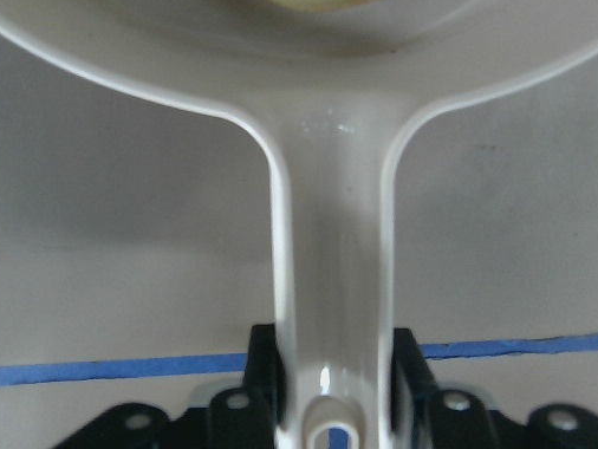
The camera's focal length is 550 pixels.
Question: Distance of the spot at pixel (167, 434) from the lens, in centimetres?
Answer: ~10.1 centimetres

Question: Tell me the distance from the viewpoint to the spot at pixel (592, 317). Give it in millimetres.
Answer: ~238 millimetres

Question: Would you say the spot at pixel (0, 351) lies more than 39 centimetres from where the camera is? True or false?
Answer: False

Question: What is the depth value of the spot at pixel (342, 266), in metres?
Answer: ~0.145 metres

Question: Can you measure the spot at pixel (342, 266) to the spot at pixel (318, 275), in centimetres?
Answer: ~0.7 centimetres

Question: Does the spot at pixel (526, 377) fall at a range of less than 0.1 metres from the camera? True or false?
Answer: False

